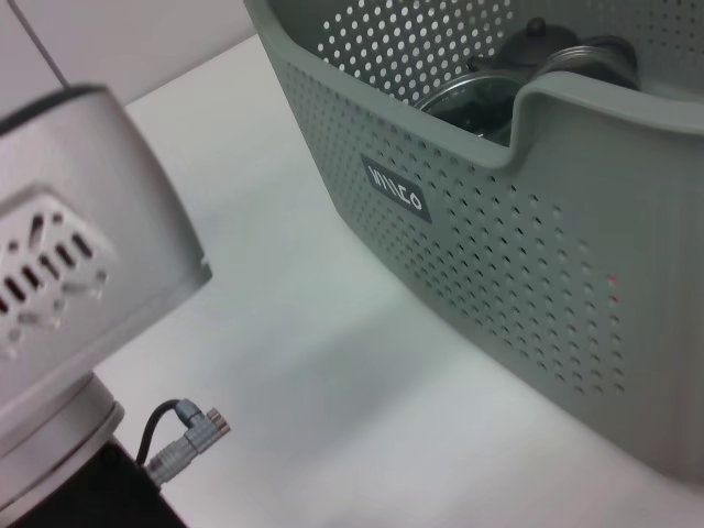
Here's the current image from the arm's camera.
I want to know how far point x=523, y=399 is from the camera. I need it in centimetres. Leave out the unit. 33.4
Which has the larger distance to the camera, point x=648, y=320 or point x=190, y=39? point x=190, y=39
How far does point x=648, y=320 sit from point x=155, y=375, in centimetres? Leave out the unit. 31.4
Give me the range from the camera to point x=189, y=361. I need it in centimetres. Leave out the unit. 42.9
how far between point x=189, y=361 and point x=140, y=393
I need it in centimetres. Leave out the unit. 3.5
